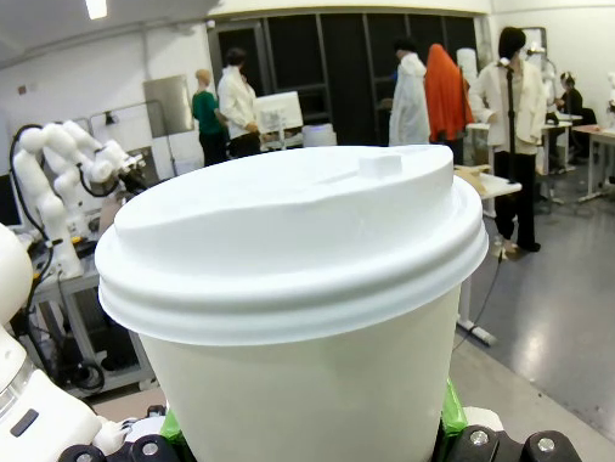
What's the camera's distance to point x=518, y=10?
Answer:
20.4 ft.
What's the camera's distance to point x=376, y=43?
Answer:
Roughly 22.5 ft from the viewpoint.
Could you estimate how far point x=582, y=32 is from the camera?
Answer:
Somewhere near 17.0 ft.
